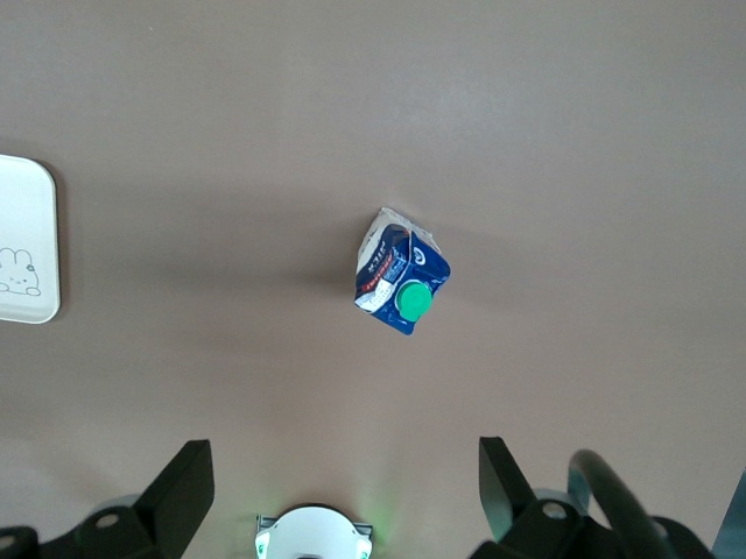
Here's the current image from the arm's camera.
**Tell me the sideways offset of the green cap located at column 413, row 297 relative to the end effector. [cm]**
right 4.7 cm

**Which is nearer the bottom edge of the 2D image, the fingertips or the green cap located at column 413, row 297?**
the fingertips

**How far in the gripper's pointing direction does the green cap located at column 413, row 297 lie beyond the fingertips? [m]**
about 0.245 m

